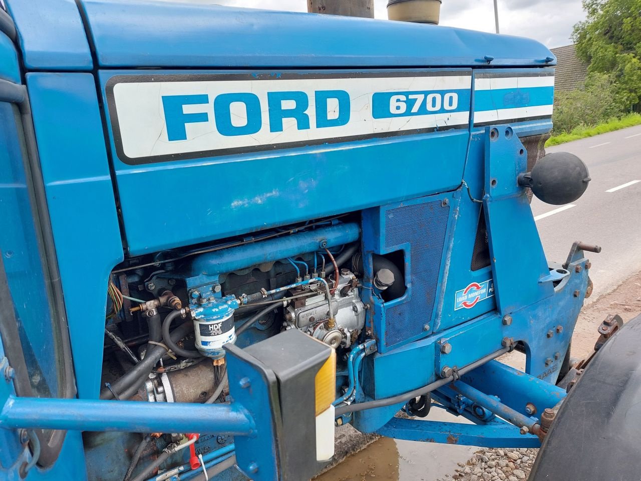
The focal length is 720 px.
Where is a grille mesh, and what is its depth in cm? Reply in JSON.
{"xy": [421, 261], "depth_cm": 190.0}
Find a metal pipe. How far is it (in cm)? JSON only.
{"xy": [273, 250], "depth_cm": 165.8}
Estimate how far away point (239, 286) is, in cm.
171.4
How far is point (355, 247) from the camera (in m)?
1.853
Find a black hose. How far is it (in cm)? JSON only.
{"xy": [420, 390], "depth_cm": 191.1}
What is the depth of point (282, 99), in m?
1.539
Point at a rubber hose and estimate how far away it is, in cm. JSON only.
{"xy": [144, 364], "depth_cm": 152.3}
